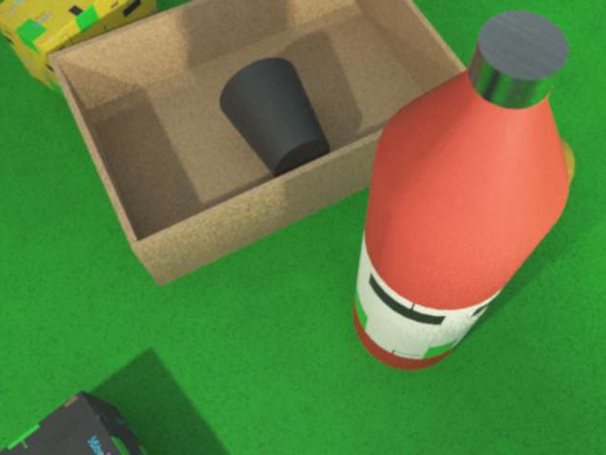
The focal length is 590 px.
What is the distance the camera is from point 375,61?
1.915ft

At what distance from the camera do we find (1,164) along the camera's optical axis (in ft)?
1.804

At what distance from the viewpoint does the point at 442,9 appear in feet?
2.013

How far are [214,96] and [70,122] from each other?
0.135 m

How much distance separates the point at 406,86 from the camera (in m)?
0.569

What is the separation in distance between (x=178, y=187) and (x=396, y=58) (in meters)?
0.247

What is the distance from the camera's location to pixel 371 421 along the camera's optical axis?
44.3 cm

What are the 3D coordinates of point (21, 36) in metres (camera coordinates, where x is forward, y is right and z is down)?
(0.513, -0.236, -0.160)

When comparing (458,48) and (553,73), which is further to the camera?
(458,48)

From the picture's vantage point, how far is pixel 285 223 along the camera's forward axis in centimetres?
50.8

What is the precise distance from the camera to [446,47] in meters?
0.496

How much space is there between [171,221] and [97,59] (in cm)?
15.5

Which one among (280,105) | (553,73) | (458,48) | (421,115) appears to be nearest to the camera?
(553,73)

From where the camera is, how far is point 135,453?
0.406 meters

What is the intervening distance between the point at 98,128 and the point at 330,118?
214 millimetres

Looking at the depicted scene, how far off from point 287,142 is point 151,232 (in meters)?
0.142

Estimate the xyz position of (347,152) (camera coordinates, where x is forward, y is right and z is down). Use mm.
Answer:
(456, 35, -58)

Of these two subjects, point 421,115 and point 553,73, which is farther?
point 421,115

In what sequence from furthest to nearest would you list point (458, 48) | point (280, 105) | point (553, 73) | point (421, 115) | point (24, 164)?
point (458, 48) > point (24, 164) > point (280, 105) > point (421, 115) > point (553, 73)

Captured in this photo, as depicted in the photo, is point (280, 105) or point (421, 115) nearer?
point (421, 115)

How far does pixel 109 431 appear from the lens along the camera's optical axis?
382 mm

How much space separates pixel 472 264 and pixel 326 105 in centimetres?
33.7

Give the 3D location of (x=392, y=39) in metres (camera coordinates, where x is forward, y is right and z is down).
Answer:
(0.576, 0.087, -0.183)
